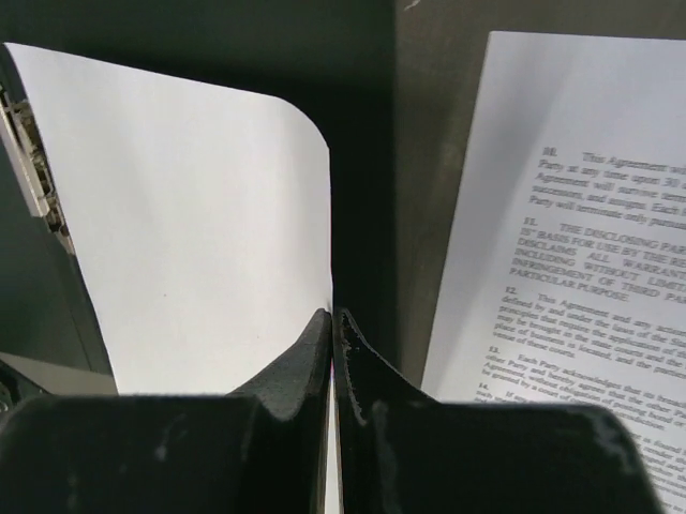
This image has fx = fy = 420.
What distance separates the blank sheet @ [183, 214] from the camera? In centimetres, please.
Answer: About 22.0 centimetres.
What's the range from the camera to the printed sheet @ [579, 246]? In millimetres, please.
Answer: About 152 millimetres.
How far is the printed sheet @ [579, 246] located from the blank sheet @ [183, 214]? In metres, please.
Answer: About 0.184 metres.
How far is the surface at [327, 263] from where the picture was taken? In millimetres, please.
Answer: About 186 millimetres.
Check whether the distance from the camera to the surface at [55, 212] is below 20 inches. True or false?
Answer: True.
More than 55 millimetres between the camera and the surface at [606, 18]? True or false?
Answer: True.
